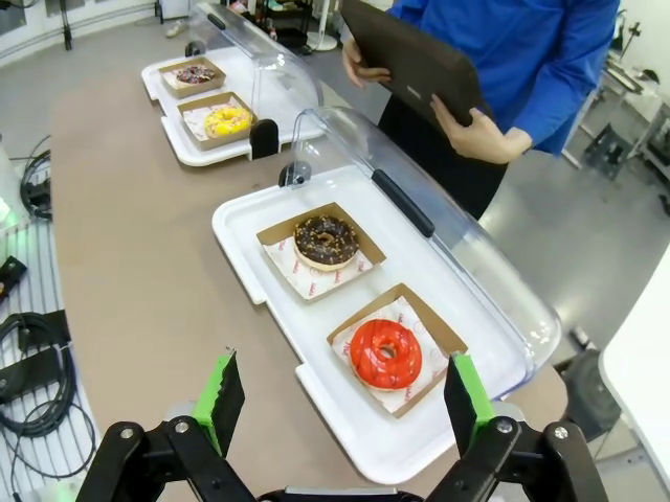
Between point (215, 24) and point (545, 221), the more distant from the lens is point (545, 221).
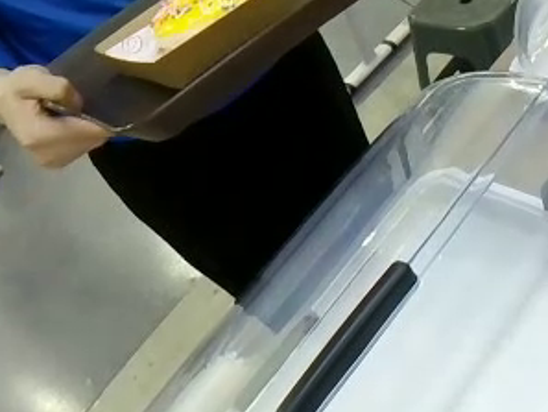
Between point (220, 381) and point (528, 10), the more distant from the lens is point (528, 10).
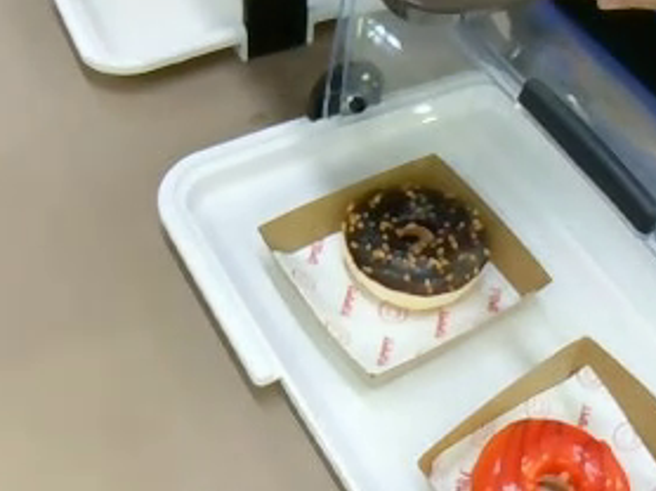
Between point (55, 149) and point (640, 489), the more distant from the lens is point (55, 149).
